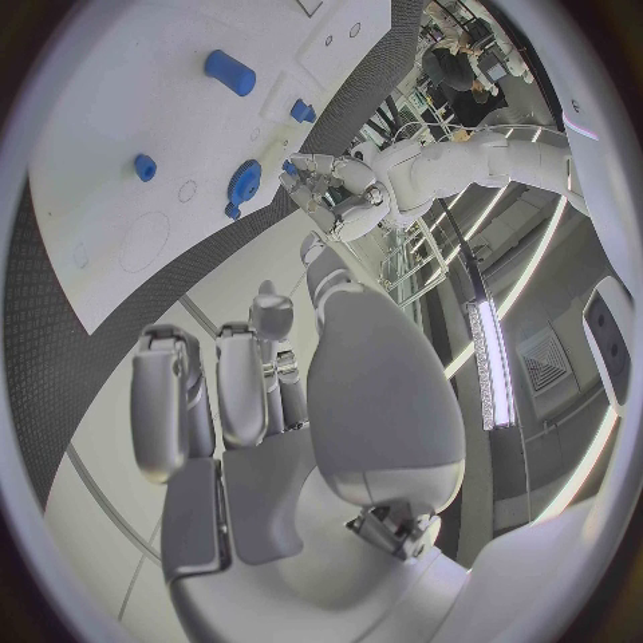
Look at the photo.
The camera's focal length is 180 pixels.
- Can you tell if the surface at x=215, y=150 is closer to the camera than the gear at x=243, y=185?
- Yes.
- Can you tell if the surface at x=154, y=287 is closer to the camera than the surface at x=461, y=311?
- Yes.
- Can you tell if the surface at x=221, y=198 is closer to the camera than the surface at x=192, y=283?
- Yes.
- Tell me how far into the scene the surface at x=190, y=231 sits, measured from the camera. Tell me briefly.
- Looks like 20.4 cm.
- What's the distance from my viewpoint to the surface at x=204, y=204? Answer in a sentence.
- I'd say 19.3 cm.
